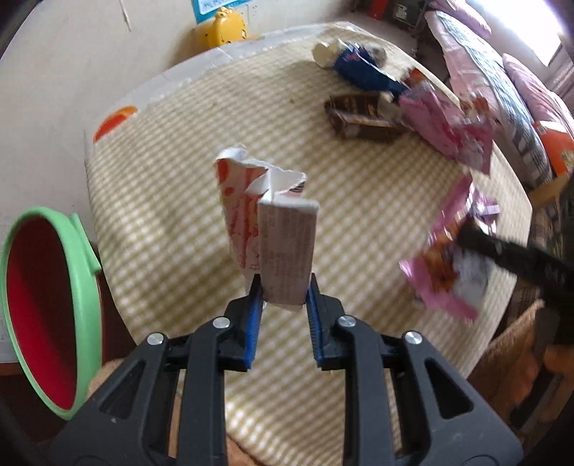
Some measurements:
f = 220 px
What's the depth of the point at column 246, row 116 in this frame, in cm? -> 19.6
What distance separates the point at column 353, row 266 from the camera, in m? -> 0.161
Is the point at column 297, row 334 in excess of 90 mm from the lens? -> Yes.
